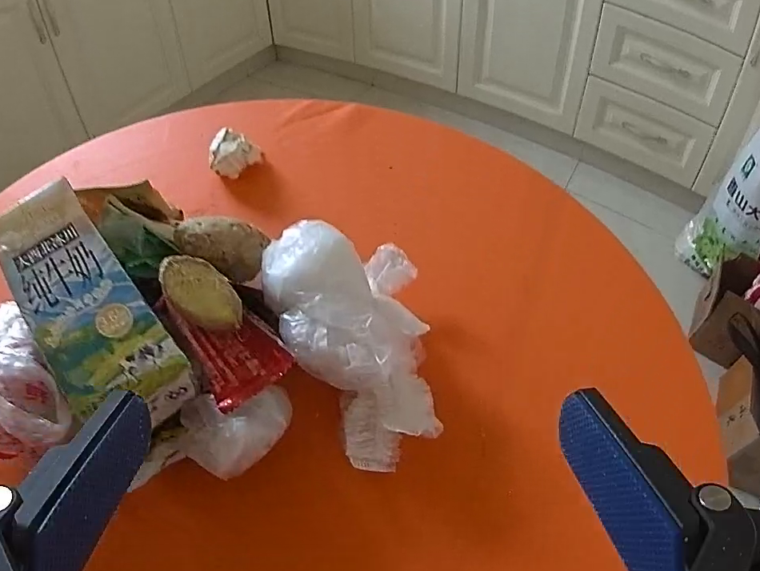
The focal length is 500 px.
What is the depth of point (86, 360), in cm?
16.5
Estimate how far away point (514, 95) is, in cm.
140.2
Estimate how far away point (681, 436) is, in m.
0.19
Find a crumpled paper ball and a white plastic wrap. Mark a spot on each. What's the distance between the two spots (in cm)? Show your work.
Crumpled paper ball: pixel (234, 153), depth: about 32.0 cm
White plastic wrap: pixel (354, 317), depth: about 20.3 cm
Offset in the image plane: about 12.2 cm
Depth offset = 32.0 - 20.3 = 11.7 cm
Distance = sqrt(offset in the image plane^2 + depth offset^2) = sqrt(12.2^2 + 11.7^2) = 16.9 cm
